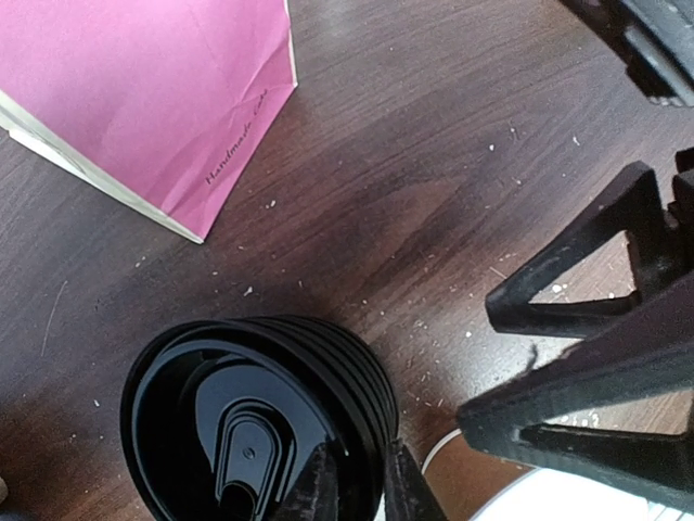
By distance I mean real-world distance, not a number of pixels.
The distance from point (197,370) to point (436,257) is 12.9 cm.
The camera is separated from point (197,370) by 11.1 cm.
The depth of point (598,208) is 10.0 cm.
As far as I can tell, point (275,486) is 10.9 cm from the camera.
The camera is separated from point (136,190) by 10.6 cm.
In the comparison between point (260,41) and point (450,202), the closer to the camera is point (260,41).
